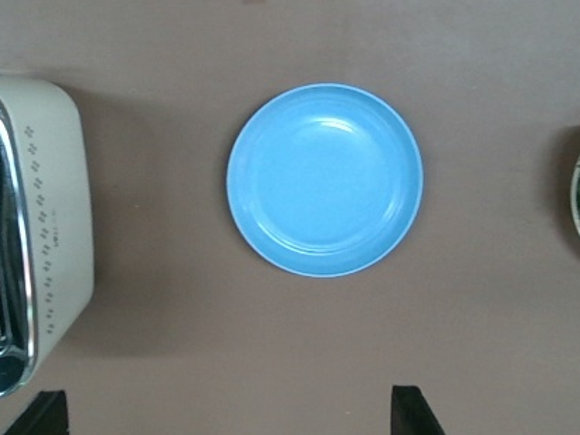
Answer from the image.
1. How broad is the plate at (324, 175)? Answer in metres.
0.198 m
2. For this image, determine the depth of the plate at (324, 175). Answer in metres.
0.565 m
